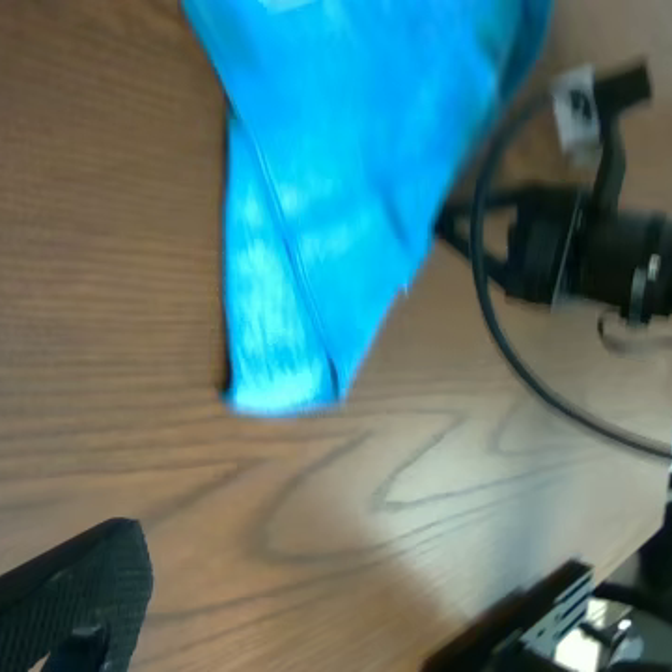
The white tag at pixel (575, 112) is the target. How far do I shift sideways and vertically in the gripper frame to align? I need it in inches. 3.3 inches to the right; 1.5 inches up
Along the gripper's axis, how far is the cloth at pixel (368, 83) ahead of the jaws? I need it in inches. 10.8 inches
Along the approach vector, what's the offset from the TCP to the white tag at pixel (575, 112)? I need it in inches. 10.8 inches
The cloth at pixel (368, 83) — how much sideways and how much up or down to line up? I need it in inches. 1.1 inches to the left; 2.1 inches up
